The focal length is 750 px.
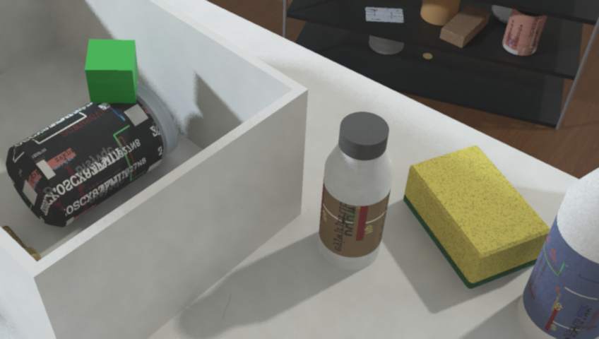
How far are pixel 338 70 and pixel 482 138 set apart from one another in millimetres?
144

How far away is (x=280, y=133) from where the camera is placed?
1.544 ft

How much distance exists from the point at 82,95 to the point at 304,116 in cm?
24.3

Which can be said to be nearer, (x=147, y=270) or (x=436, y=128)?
(x=147, y=270)

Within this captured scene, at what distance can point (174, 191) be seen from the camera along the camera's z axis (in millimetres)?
415

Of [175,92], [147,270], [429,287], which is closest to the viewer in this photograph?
[147,270]

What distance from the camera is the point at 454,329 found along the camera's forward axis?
490mm

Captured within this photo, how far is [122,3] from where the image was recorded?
22.02 inches

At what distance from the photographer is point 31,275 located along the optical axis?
14.29 inches

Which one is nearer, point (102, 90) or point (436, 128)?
point (102, 90)

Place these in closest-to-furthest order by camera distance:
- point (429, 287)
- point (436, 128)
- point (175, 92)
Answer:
1. point (429, 287)
2. point (175, 92)
3. point (436, 128)

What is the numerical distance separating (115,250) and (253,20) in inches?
63.36

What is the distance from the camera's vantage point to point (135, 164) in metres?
0.531

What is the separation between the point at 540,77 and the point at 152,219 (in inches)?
61.74

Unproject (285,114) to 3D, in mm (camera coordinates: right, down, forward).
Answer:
(-9, -34, 462)

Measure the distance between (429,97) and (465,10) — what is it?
213mm

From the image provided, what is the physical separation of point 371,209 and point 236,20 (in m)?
0.320

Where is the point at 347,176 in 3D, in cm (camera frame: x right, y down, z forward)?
(3.0, 0.5, 46.0)

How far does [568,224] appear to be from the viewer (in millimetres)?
418

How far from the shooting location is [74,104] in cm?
62.6

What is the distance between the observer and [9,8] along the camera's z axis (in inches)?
24.47

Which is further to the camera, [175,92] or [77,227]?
[175,92]

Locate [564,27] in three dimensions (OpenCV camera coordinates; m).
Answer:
(0.609, -0.328, 1.716)
